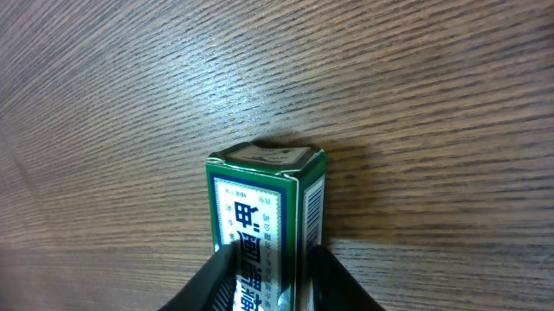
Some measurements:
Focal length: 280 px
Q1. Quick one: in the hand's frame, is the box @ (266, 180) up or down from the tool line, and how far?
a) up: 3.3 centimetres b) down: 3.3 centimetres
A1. a

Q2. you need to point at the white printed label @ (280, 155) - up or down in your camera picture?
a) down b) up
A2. b

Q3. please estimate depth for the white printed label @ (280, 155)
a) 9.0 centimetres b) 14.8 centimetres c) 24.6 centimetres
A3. a

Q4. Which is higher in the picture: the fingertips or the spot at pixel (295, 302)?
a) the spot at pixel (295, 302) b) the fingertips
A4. b

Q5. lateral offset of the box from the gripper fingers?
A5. left: 0.2 centimetres

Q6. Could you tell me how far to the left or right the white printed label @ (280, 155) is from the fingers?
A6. right: 0.2 centimetres

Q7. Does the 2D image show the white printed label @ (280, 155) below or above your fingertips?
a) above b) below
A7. a

